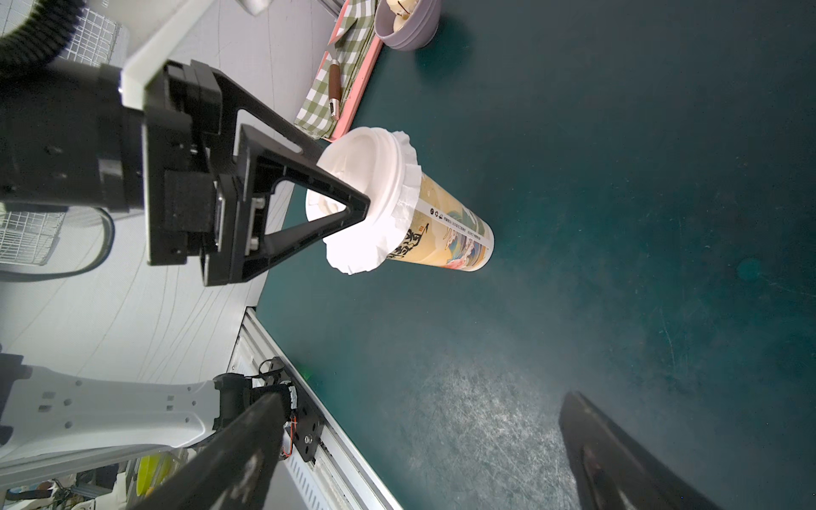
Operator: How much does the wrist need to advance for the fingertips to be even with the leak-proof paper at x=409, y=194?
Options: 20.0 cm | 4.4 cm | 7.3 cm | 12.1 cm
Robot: 12.1 cm
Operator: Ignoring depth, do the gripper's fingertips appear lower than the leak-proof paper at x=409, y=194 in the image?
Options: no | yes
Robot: yes
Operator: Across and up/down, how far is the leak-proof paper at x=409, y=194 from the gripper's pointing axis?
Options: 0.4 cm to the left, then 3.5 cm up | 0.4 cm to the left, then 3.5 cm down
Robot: 0.4 cm to the left, then 3.5 cm up
